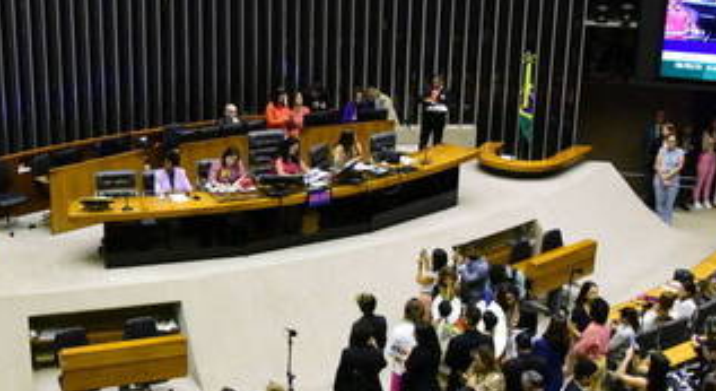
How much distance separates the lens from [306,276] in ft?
47.6

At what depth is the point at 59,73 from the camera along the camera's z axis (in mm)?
17395

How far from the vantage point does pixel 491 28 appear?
811 inches

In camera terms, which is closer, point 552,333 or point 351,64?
point 552,333

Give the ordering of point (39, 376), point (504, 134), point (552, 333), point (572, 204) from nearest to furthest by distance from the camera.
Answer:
point (552, 333)
point (39, 376)
point (572, 204)
point (504, 134)

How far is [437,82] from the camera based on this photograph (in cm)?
1946

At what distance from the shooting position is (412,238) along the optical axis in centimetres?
1570

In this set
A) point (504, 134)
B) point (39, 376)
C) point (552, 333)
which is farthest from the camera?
point (504, 134)

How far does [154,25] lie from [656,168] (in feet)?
24.5

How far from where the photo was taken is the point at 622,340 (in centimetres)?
1138

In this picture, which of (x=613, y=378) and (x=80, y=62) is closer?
(x=613, y=378)

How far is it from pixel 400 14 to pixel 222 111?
10.6ft

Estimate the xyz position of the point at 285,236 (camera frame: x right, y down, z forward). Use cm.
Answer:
(-86, 48, 1520)

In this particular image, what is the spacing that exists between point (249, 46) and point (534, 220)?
5.19 meters

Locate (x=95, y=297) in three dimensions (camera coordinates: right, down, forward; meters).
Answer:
(-2.80, 1.08, 13.45)

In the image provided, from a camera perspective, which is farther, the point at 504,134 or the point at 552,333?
the point at 504,134

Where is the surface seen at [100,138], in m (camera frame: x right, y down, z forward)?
(-3.58, -0.80, 17.60)

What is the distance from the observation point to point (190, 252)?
48.0 feet

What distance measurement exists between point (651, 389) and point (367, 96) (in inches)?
391

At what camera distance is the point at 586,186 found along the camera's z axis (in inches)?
710

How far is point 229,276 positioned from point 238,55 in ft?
19.4

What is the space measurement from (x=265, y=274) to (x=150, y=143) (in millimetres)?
3914

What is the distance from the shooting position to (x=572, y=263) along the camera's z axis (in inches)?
621
